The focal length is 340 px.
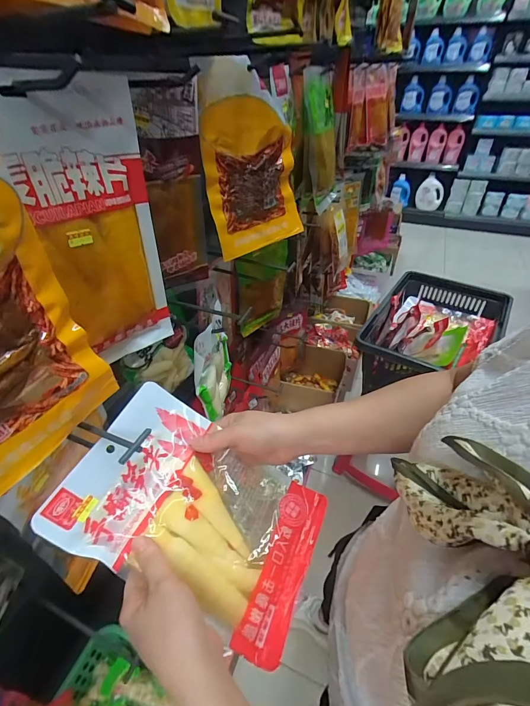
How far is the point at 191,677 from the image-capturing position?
0.228 metres

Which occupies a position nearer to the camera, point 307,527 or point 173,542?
point 173,542

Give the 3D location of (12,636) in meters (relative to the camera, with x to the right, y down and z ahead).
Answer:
(-0.601, 0.676, 0.803)

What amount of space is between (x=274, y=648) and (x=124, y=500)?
0.637 feet

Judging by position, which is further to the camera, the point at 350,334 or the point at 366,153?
the point at 350,334

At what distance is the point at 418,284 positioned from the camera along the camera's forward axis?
1.131 metres

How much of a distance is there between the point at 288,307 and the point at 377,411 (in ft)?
2.417

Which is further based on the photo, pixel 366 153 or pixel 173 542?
pixel 366 153

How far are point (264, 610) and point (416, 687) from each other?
234 millimetres

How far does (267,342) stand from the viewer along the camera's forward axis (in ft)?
3.165

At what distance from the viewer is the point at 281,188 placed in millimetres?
556

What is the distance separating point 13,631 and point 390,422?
1.048 metres

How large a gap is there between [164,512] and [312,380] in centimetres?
112.3

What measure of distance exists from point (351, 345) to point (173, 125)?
3.990 ft

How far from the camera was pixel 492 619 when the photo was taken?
0.351 feet

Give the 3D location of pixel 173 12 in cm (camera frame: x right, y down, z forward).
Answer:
(-8.6, -32.3, 32.0)

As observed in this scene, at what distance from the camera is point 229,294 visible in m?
0.779

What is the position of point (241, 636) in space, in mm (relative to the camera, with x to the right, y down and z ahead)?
(-22, 262, 311)

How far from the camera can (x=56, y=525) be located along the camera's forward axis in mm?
291

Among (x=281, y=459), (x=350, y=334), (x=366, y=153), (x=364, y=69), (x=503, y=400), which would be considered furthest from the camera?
(x=350, y=334)

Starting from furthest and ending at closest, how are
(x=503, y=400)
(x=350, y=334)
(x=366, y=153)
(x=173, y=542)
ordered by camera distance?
(x=350, y=334)
(x=366, y=153)
(x=173, y=542)
(x=503, y=400)

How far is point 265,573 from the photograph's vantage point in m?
0.337

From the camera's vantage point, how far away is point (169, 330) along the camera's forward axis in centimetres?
43.2
